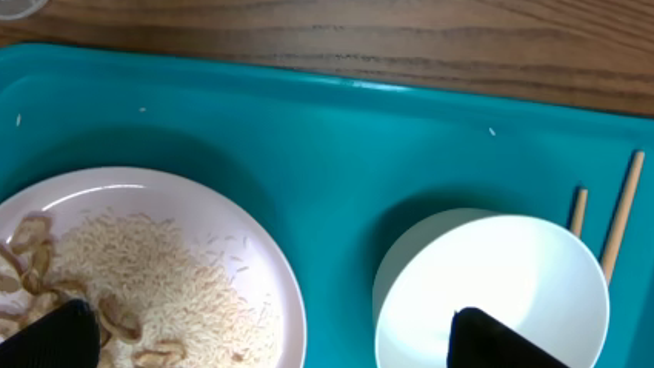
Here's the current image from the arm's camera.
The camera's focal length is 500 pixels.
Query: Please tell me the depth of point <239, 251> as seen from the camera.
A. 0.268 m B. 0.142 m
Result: A
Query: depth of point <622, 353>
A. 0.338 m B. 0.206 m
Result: A
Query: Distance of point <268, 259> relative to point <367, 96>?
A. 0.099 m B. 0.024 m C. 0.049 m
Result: A
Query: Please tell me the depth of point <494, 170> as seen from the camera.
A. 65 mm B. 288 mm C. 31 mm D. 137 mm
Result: B
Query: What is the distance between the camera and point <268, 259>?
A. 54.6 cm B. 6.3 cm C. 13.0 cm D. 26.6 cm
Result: D
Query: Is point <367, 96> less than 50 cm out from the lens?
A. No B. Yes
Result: B
